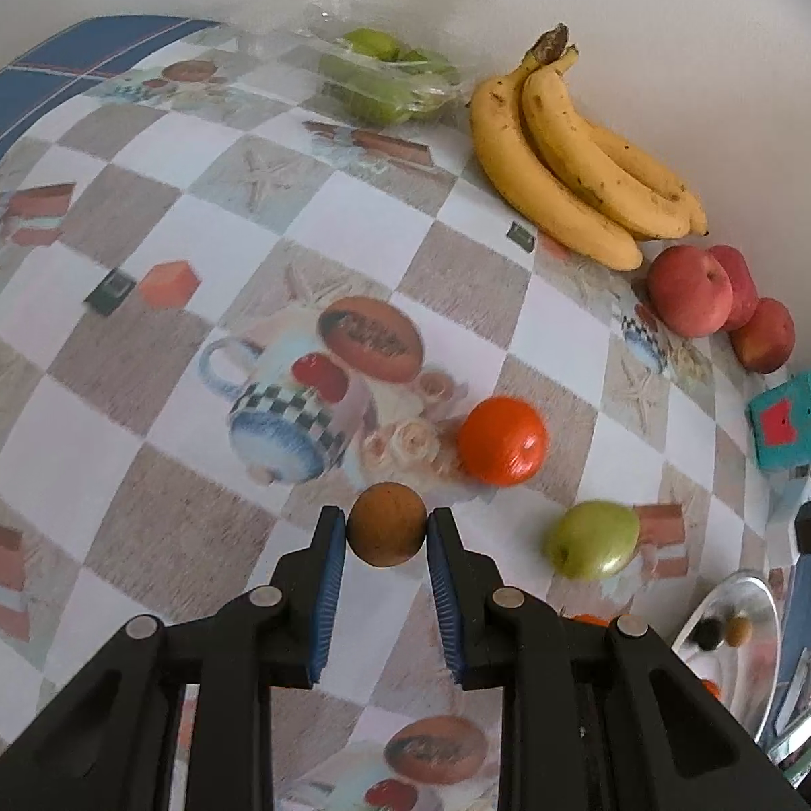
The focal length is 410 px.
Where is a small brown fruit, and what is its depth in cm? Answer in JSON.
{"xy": [388, 523], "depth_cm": 11.6}
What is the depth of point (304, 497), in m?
0.167
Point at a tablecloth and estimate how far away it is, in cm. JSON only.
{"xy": [171, 529], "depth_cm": 14.8}
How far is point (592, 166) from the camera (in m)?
0.210
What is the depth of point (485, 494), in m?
0.188
